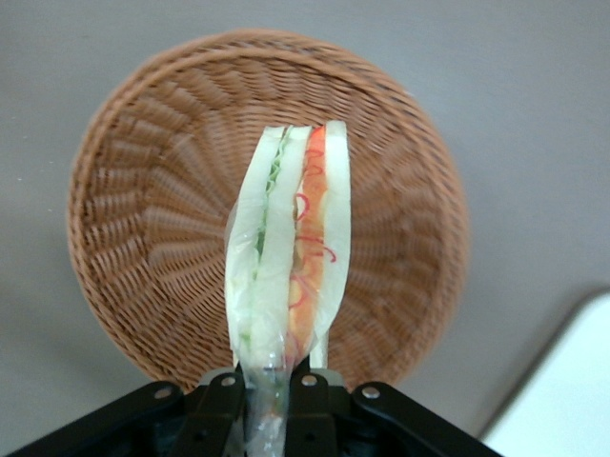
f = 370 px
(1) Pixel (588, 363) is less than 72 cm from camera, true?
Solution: Yes.
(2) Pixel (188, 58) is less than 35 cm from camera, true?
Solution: Yes.
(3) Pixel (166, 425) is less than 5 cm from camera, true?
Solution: No.
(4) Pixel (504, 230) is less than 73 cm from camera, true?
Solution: Yes.
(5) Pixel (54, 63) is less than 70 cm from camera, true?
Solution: Yes.
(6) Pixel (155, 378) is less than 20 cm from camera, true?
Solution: No.
